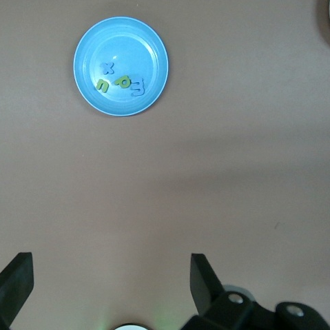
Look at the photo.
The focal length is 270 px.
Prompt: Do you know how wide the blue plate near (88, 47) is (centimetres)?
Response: Approx. 20.0 centimetres.

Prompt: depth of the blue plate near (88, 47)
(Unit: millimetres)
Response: Approx. 561 millimetres.

